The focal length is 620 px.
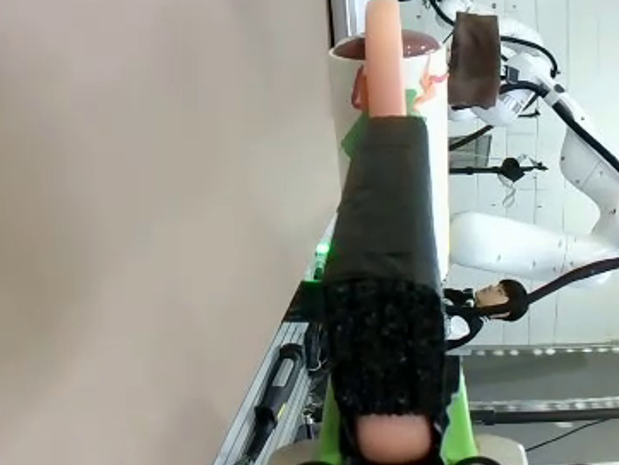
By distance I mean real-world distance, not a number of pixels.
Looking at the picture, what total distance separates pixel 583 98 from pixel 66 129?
3989 millimetres

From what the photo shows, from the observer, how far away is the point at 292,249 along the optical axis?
676 millimetres

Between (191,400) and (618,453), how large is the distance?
3.692m

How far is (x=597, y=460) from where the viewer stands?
10.787ft

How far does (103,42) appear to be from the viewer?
0.304 metres

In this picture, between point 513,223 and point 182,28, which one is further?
point 513,223

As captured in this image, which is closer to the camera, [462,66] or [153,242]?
[153,242]

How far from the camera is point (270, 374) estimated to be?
1038 millimetres

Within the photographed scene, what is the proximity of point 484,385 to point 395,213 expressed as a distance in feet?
14.172

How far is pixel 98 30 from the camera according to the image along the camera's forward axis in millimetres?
298

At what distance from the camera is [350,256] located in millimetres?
98

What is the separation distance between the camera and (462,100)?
3.405 feet

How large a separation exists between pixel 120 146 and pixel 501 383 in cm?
418.4

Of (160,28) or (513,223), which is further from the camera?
(513,223)

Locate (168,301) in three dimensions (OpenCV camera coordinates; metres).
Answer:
(-0.089, 0.044, 0.385)

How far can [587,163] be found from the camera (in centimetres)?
120.0

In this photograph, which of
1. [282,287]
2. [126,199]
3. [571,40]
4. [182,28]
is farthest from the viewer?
[571,40]

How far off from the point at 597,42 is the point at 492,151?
125.3 centimetres

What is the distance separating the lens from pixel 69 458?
0.892 ft

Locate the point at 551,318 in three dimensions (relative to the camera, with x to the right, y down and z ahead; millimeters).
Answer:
(1748, 637, 4264)

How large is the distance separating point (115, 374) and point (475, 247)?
0.909 metres

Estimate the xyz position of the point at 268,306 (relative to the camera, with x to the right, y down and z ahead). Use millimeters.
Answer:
(-40, 71, 593)

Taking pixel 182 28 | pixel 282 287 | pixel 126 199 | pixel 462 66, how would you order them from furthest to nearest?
pixel 462 66 → pixel 282 287 → pixel 182 28 → pixel 126 199
